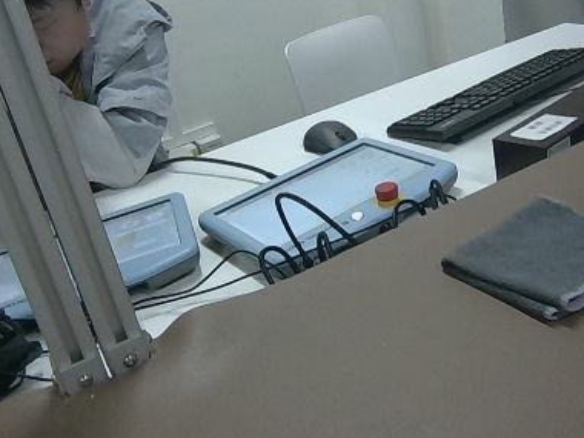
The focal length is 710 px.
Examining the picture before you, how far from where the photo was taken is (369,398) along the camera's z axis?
0.461 m

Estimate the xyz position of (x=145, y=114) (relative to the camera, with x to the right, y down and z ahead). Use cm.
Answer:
(-25.3, -18.2, 125.8)

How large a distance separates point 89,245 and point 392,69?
5.150 feet

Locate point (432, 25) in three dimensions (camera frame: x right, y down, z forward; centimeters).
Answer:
(52.1, -72.0, 259.0)

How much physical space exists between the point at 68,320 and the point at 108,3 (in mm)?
967

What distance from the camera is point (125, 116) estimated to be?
125.3 cm

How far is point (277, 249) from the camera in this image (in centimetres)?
72.7

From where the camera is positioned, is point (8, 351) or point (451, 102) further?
point (451, 102)

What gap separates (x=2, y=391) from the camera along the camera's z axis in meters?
0.743

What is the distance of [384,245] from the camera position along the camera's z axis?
634 millimetres

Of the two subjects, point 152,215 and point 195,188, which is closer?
point 152,215

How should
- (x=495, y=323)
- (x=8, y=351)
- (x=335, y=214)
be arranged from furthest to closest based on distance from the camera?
(x=335, y=214)
(x=8, y=351)
(x=495, y=323)

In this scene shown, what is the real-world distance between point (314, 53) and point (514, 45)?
21.75 inches

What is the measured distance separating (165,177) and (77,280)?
0.716 m

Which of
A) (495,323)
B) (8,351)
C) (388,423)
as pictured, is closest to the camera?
(388,423)

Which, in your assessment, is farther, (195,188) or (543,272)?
(195,188)

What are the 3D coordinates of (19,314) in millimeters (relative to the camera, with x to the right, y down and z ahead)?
(-301, 105, 830)

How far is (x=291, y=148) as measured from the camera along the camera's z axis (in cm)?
122.0

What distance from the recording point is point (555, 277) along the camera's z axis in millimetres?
508

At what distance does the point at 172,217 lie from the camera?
3.256ft

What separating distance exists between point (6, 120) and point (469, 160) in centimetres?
69.0

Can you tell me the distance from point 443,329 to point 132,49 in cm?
97.1

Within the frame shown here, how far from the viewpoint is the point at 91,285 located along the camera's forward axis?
0.523 meters
